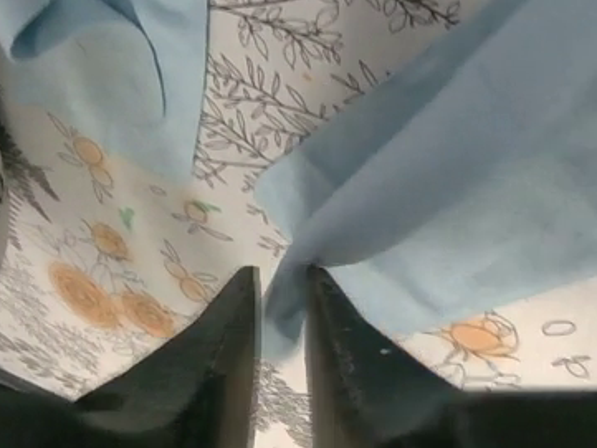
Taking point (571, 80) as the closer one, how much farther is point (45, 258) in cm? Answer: 17.1 cm
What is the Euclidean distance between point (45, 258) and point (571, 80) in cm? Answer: 23.7 cm
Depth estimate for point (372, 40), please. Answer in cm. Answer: 13.1 cm
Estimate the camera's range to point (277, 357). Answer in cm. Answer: 23.3 cm
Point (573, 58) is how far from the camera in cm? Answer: 11.0 cm
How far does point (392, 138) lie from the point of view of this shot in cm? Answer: 13.7 cm
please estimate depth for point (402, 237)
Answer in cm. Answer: 15.4 cm
